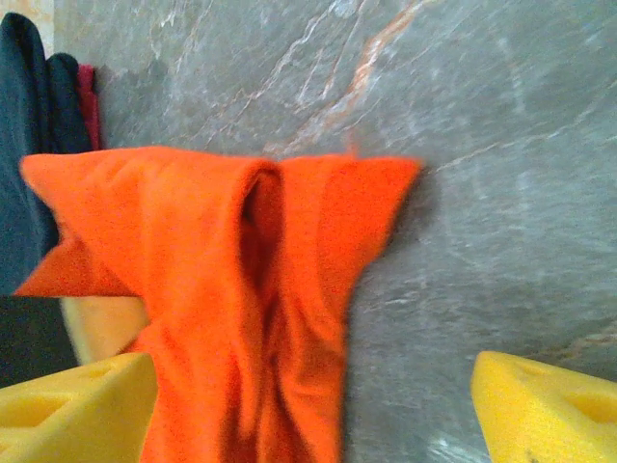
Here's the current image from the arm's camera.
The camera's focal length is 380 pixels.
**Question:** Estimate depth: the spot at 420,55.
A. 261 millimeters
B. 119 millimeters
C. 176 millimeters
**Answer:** B

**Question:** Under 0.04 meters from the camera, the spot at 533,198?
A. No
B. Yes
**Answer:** A

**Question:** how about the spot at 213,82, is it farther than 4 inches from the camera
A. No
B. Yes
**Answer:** B

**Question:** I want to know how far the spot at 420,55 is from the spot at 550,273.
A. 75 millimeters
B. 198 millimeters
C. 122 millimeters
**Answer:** A

